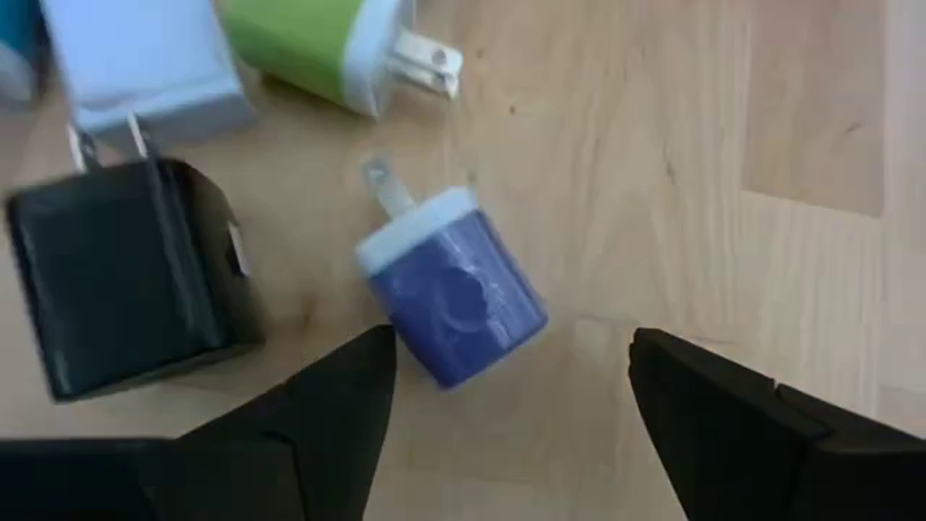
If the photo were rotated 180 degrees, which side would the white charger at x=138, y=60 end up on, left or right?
right
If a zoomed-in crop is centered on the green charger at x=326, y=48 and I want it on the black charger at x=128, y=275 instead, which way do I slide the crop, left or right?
left
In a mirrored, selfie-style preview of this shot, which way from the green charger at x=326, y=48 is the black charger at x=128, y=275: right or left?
right
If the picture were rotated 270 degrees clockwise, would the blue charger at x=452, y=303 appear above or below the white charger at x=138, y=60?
above
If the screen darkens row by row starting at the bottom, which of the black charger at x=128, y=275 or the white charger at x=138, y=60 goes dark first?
the black charger
